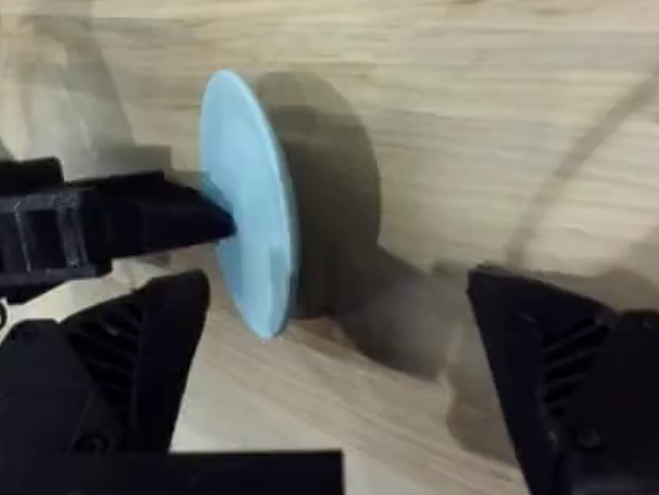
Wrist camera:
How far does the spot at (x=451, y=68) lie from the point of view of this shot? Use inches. 8.2 inches.
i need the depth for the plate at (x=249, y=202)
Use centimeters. 24.7 centimeters.
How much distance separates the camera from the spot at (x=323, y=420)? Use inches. 10.7 inches.
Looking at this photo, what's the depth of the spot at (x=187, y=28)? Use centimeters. 29.7 centimeters.
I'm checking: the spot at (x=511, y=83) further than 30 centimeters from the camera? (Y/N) N.
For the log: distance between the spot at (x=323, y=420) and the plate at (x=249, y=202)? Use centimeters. 10.9 centimeters.
